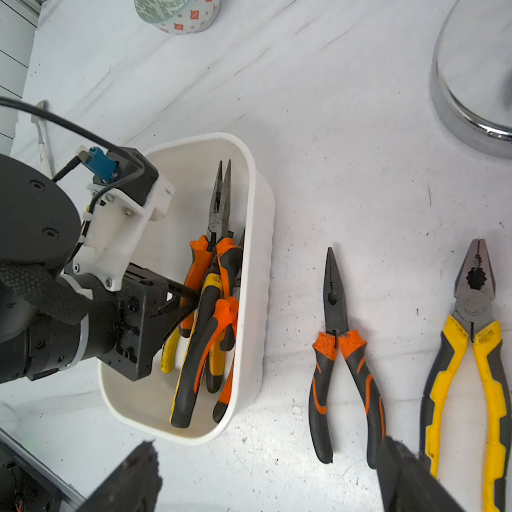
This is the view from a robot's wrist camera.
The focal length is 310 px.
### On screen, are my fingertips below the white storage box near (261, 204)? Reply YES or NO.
YES

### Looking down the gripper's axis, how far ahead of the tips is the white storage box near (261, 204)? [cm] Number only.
20.0

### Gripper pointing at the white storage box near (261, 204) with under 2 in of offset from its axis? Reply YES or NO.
YES

